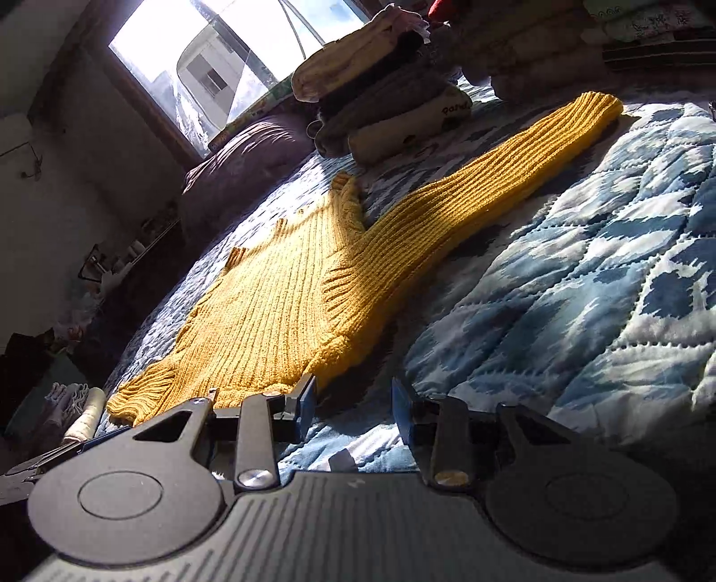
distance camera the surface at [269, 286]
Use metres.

0.330

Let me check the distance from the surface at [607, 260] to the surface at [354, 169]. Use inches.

19.3

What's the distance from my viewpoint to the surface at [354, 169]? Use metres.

0.545

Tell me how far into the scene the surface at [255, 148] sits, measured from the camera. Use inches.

49.8

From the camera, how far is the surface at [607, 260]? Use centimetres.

11.7

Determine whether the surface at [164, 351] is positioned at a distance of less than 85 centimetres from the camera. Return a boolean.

True

